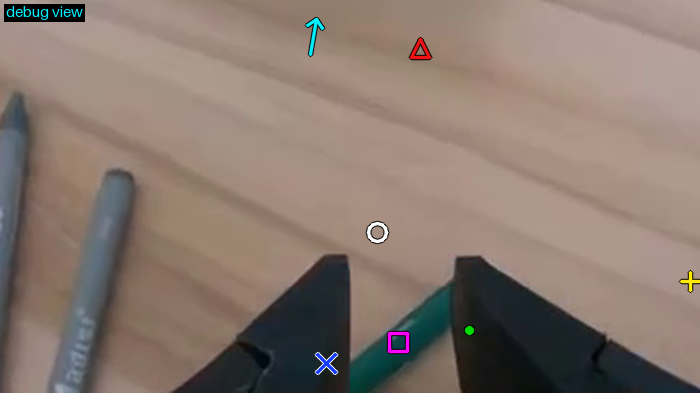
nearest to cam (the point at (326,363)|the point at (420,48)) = The point at (326,363)
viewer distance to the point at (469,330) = 95 millimetres
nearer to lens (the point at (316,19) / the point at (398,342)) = The point at (398,342)
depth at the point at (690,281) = 152 millimetres
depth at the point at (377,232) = 166 millimetres
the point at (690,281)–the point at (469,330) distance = 83 millimetres
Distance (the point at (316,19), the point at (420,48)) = 33 millimetres
